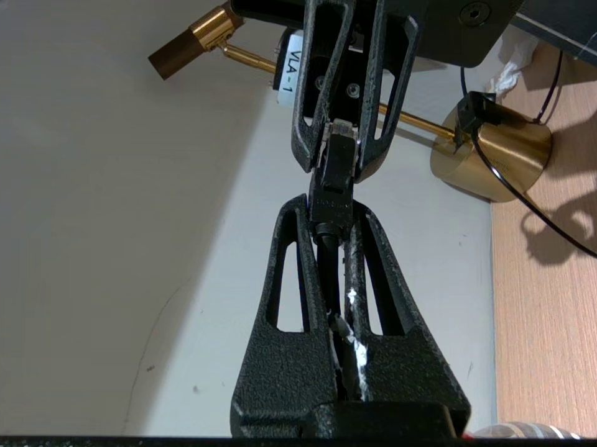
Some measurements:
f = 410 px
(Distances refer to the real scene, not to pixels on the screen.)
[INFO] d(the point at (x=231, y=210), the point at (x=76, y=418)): 237 mm
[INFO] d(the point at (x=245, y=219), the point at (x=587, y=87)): 413 mm
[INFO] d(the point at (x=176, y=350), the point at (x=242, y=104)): 303 mm
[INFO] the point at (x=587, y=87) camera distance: 457 mm
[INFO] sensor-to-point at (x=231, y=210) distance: 440 mm
